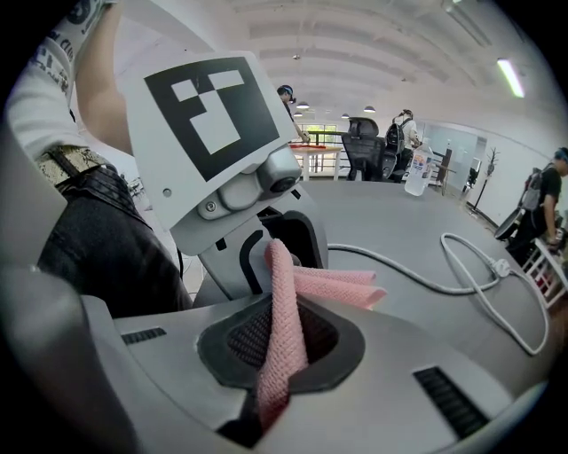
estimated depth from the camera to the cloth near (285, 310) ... 6.1 centimetres.
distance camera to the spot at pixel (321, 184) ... 43.5 centimetres.
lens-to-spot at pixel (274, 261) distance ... 10.0 centimetres.
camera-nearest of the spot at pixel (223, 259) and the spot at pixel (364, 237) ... The spot at pixel (223, 259).
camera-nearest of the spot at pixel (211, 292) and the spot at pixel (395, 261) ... The spot at pixel (211, 292).
